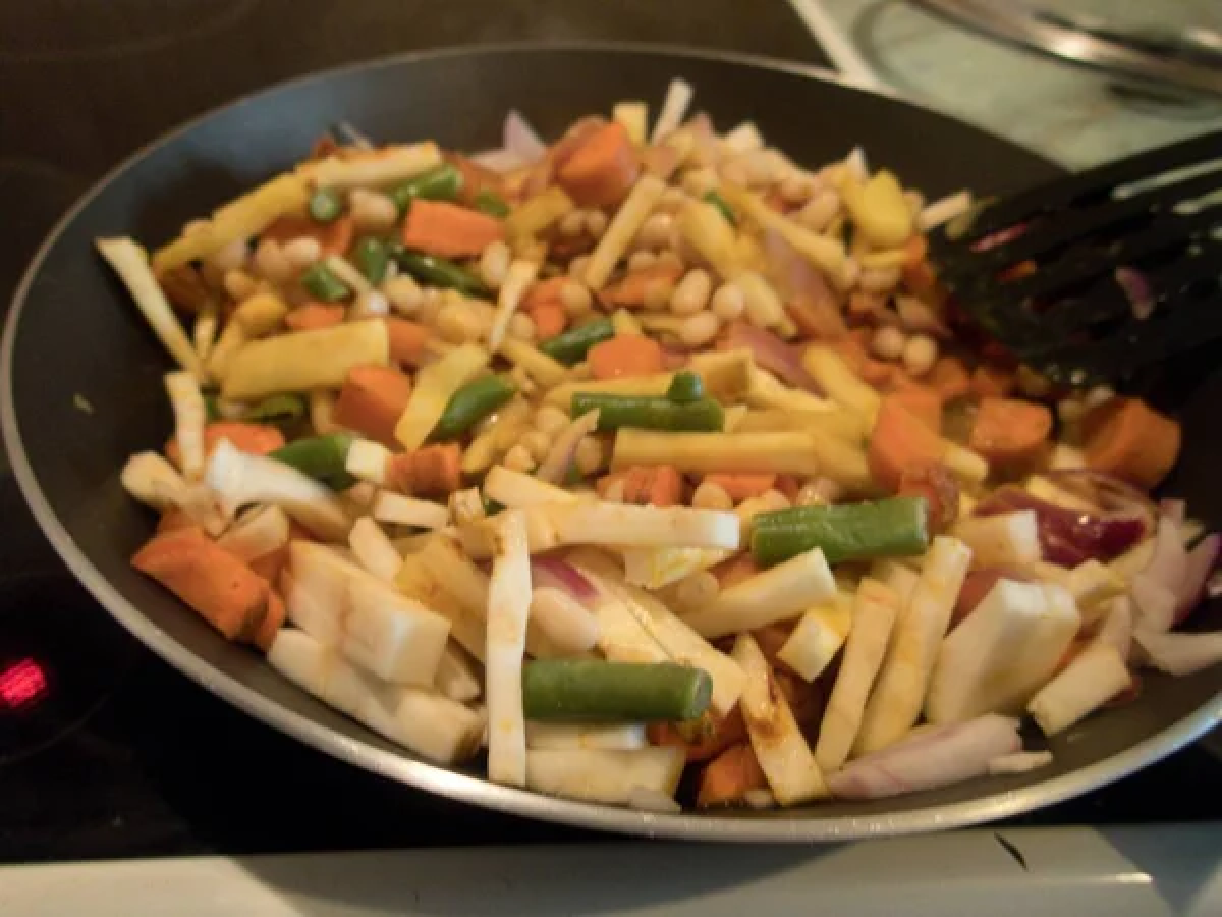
Question: length the chopped onion at 1072,528 please
[centimetres]
Answer: 3.8

Question: How long would the green bean at 614,691 be if I held it up to a ruler (centimetres)?
Answer: 3.7

Question: What does the yellow squash strip at 719,451 measure lengthwise (centimetres)?
Answer: 4.6

Question: What is the maximum extent of the white vegetable strip at 508,649 (centimetres)?
Answer: 5.4

Question: How much jaw opening does the green bean at 614,691 require (centimetres)?
Answer: 1.1

Question: please estimate depth for the sliced carrot at 206,579
[centimetres]
Answer: 36.1

